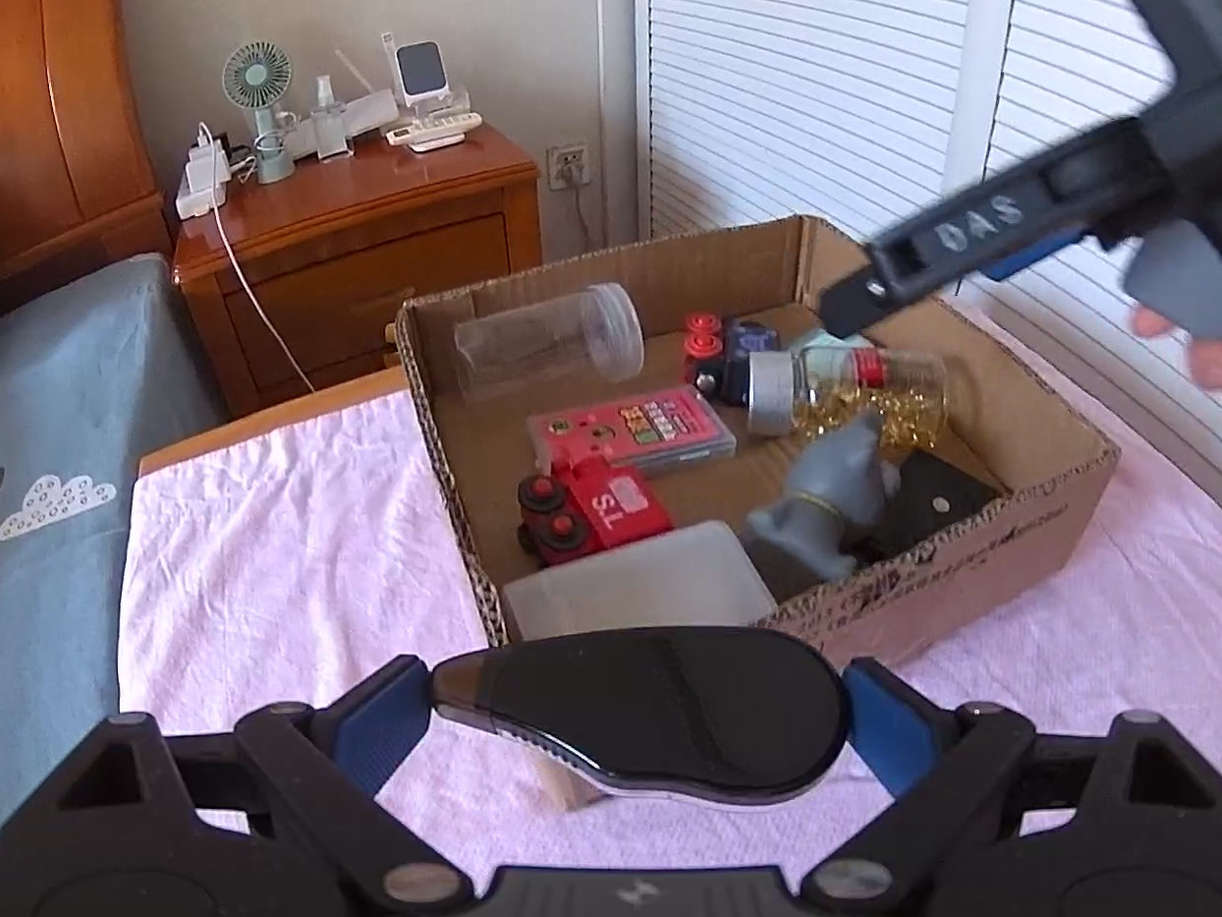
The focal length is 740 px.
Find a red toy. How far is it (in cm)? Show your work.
Location: (593, 504)
Edge pixels: (521, 524), (649, 488)
Size in pixels = sqrt((649 - 521)^2 + (524 - 488)^2) = 133 px
Actual size ≈ 5.1 cm
Distance = focal length * actual size / size in pixels = 740 * 5.1 / 133 = 28.4 cm
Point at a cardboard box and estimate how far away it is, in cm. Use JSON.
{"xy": [1019, 438], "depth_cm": 30.6}
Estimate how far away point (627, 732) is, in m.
0.13
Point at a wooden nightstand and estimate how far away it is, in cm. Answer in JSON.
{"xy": [337, 243], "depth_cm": 79.2}
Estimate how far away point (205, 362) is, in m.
0.83
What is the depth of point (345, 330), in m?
0.88
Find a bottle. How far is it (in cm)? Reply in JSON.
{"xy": [817, 389], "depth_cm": 31.3}
